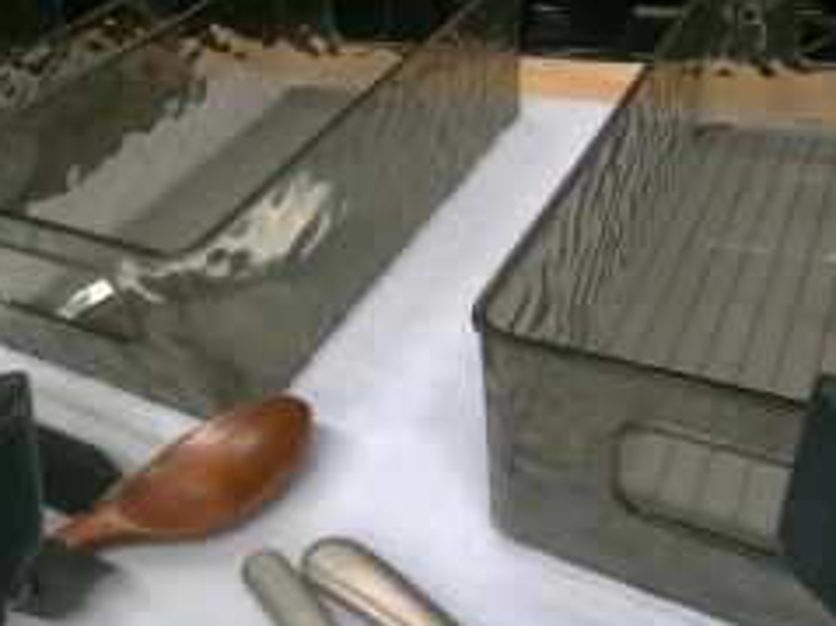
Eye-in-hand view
Input: How long is the wooden spoon in actual size in m? Number only.
Output: 0.077
Input: Tell me how far into the scene the handle at pixel [344, 571] sits, measured from the camera. Measure in m. Number only.
Output: 0.210
